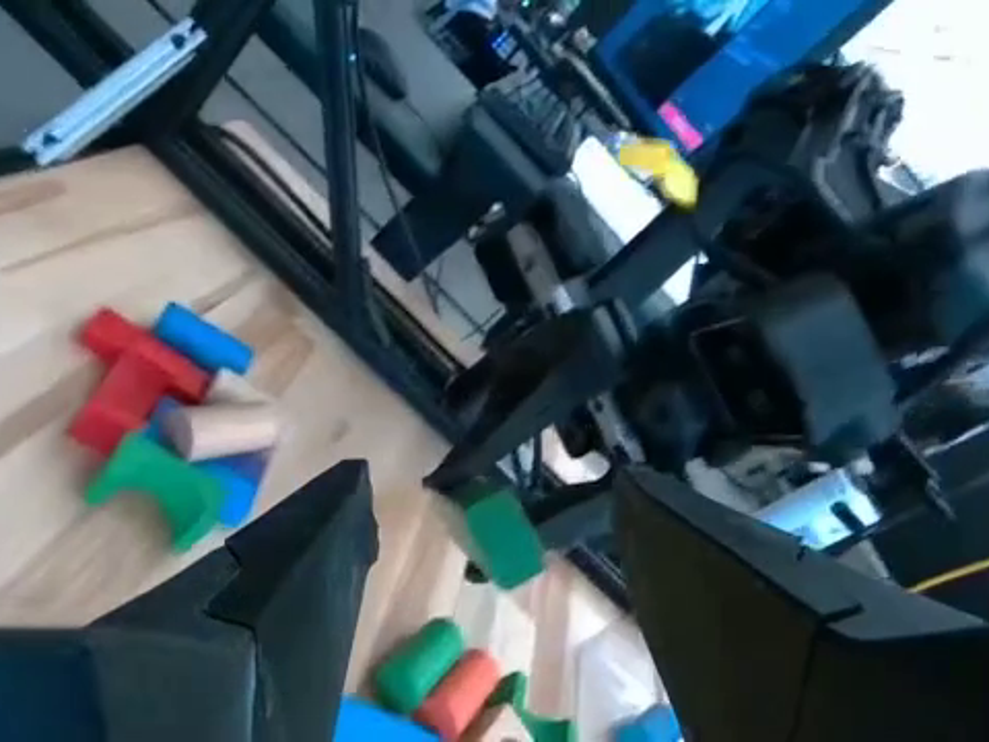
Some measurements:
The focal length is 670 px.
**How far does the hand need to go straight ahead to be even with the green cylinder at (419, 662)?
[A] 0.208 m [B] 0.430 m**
[A]

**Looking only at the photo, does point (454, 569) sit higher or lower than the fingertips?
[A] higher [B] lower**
[B]

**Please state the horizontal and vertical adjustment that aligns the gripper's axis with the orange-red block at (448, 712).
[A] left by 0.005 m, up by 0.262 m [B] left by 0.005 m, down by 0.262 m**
[B]

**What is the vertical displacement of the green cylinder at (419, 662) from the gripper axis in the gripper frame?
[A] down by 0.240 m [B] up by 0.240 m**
[A]

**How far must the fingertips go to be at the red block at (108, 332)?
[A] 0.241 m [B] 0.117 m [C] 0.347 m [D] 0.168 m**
[C]

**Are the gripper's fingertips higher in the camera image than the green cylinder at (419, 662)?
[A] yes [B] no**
[A]

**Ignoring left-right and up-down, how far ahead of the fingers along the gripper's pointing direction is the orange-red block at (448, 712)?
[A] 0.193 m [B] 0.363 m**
[A]

